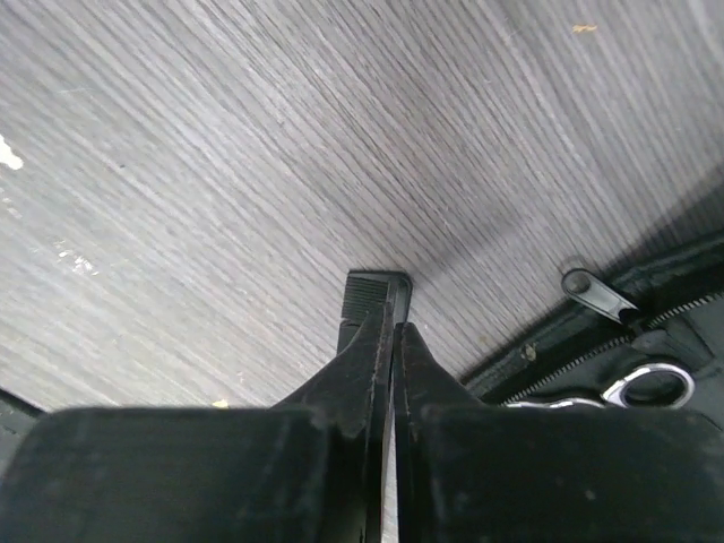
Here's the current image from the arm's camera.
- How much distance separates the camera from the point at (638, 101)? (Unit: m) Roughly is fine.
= 0.12
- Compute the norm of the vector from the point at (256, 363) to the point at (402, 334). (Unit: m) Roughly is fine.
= 0.08
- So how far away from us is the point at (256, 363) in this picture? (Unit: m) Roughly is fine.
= 0.18
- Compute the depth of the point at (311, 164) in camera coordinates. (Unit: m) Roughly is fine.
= 0.14
